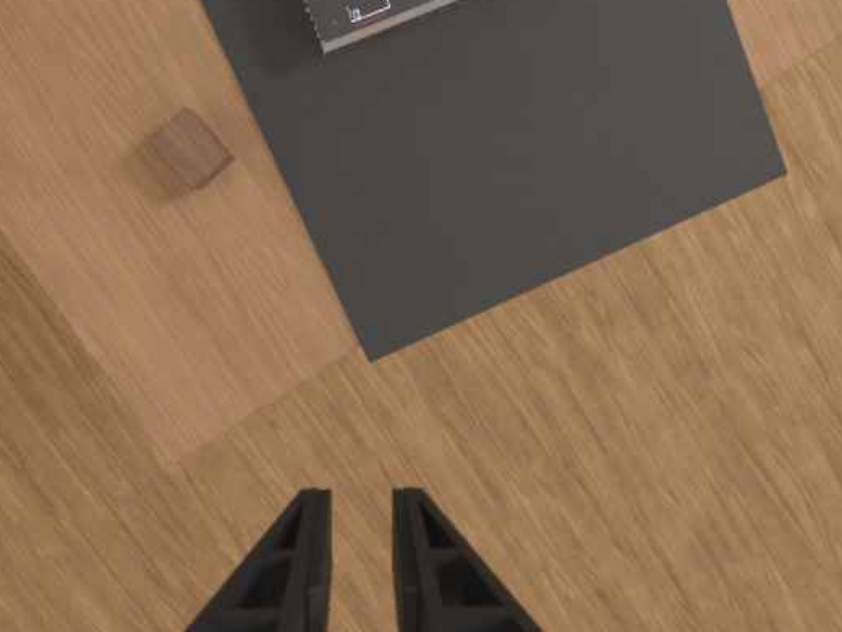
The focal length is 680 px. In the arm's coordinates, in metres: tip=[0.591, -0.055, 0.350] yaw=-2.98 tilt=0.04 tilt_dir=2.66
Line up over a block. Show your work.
Block: pixel (191, 149)
Going straight down, the gripper lands at: (346, 306)
Error right in the picture ~ -0.082 m
Error up in the picture ~ 0.089 m
Picture right, in the arm's axes = (cos(yaw), sin(yaw)) = (cos(-2.98), sin(-2.98)) = (-0.987, -0.161)
Picture up, in the arm's axes = (-sin(yaw), cos(yaw)) = (0.161, -0.987)
Move = error right * picture right + error up * picture up = -0.082 * (-0.987, -0.161) + 0.089 * (0.161, -0.987) = (0.095, -0.075) m
New position = tip + move = (0.591, -0.055) + (0.095, -0.075) = (0.686, -0.130) m
Distance to move = sqrt(0.095**2 + (-0.075)**2) = 0.121 m
Lined up already (within 0.02 m)? 0.121 >= 0.02, so no
